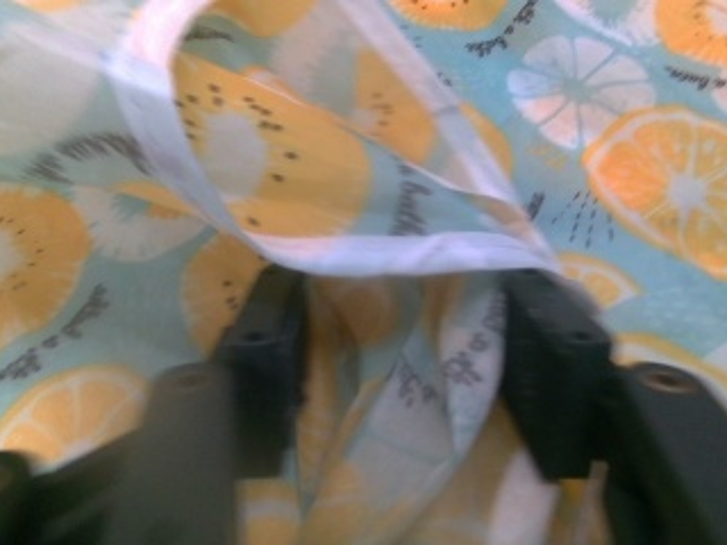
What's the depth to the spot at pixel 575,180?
About 13.8 cm.
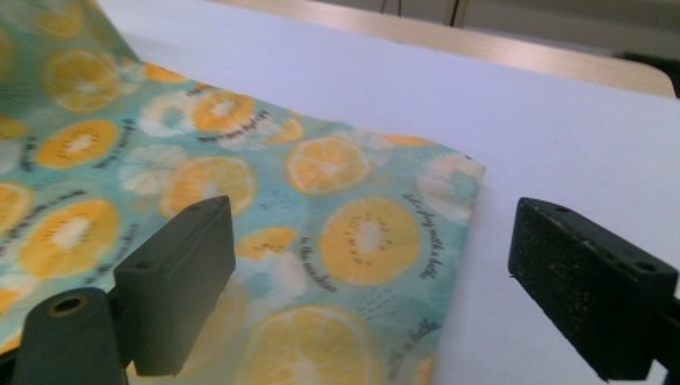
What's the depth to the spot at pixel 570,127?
About 23.9 cm.
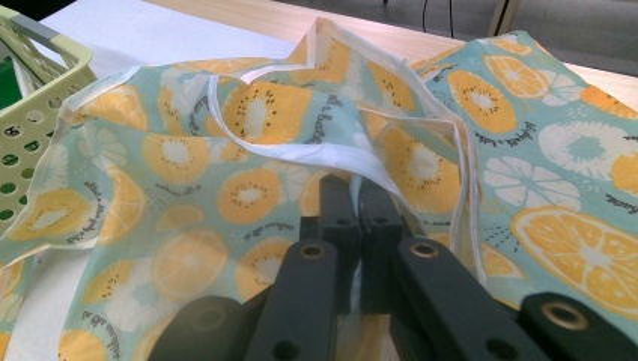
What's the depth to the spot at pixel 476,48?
About 26.7 cm.
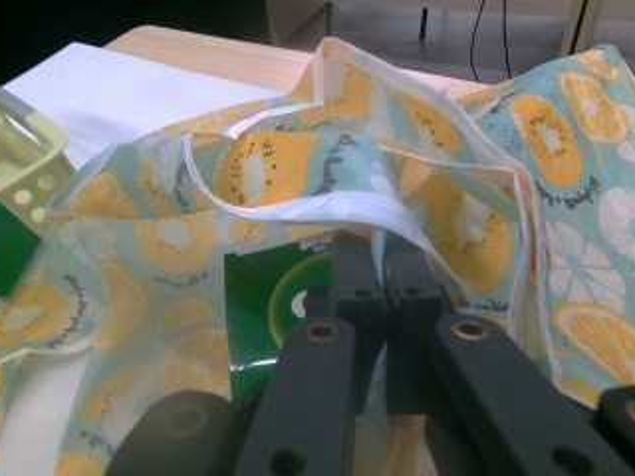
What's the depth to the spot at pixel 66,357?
About 25.3 cm.
